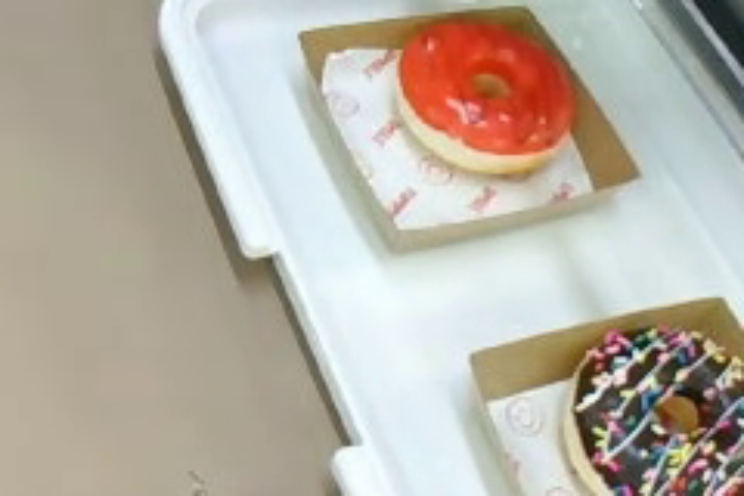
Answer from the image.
1. Dragging a cursor across the photo from the right edge to the left edge, which would it pass first, the sprinkled chocolate donut seen at (671, 416) or the red-glazed donut seen at (485, 97)?
The sprinkled chocolate donut
2. Suppose the red-glazed donut seen at (485, 97) and the sprinkled chocolate donut seen at (671, 416) swapped spots. In the image, which side of the sprinkled chocolate donut seen at (671, 416) would the red-glazed donut seen at (485, 97) then be on: right or left?
Right
3. Zoomed in at the bottom of this image and scrolling up, which of the red-glazed donut seen at (485, 97) or the sprinkled chocolate donut seen at (671, 416) comes into view first?
The sprinkled chocolate donut
4. Treating the picture as a map oriented with north at the top, which is further south: the sprinkled chocolate donut seen at (671, 416) or the red-glazed donut seen at (485, 97)?
The sprinkled chocolate donut
